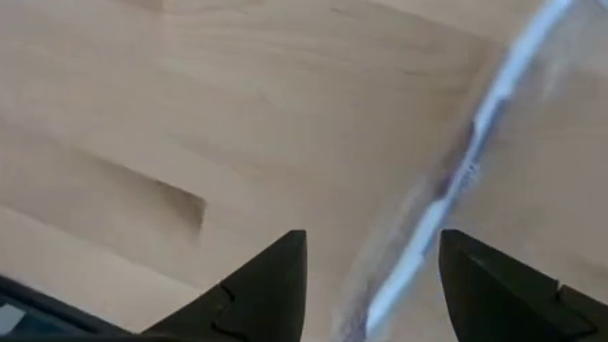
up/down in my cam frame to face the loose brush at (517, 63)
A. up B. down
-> A.
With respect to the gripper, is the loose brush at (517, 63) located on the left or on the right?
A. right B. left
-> A.
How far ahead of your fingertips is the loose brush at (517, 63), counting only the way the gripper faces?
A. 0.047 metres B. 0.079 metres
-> A.
